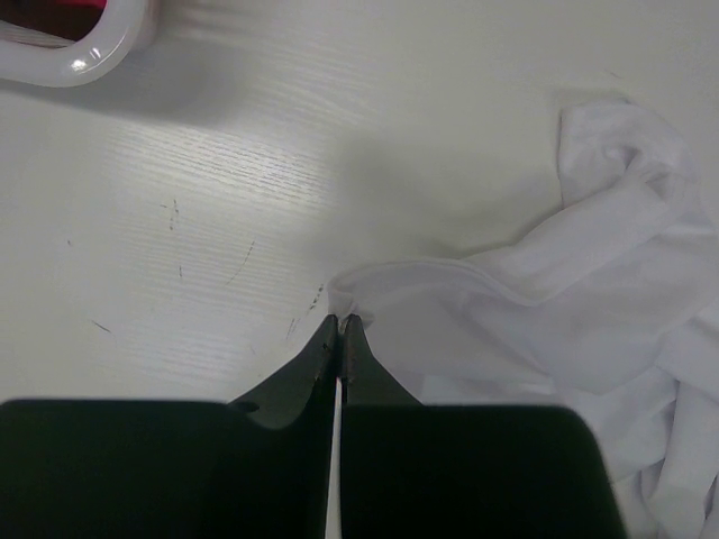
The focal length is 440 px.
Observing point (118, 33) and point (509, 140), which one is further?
point (509, 140)

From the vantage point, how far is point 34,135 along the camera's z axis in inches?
10.67

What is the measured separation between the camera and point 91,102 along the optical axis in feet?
0.881

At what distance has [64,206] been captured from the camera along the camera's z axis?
0.280m

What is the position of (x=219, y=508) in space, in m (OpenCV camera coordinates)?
(-0.010, 0.017, 0.033)

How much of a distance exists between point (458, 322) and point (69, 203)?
10.42 inches

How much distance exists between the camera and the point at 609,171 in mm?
285

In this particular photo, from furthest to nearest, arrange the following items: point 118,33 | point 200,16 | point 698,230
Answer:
1. point 698,230
2. point 200,16
3. point 118,33

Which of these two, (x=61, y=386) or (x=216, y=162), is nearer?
(x=216, y=162)

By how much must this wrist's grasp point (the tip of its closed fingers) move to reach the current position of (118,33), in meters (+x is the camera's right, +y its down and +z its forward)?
(-0.088, -0.110, 0.020)

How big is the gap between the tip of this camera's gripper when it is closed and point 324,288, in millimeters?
148

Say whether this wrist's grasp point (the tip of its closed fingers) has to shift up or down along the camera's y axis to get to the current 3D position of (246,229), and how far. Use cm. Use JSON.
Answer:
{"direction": "up", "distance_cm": 4.5}

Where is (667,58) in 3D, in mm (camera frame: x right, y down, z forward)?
(196, -136, 277)

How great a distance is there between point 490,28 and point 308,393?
0.888 feet

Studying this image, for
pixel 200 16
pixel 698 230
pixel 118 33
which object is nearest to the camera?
pixel 118 33

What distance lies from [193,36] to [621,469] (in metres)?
0.422

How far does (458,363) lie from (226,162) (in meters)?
0.201

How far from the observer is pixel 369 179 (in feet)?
0.933

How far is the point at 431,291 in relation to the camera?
29.1 centimetres

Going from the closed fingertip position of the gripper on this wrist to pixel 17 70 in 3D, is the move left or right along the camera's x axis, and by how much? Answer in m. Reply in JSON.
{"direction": "left", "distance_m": 0.127}

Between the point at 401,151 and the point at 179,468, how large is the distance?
27.0 cm

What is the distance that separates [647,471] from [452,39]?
13.48 inches

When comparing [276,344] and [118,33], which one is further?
[276,344]

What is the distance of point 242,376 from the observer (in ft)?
1.008

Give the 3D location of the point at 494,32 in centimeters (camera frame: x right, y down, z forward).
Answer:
(8.4, -14.9, 27.0)

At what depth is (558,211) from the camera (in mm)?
293

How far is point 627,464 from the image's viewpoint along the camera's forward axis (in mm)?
328
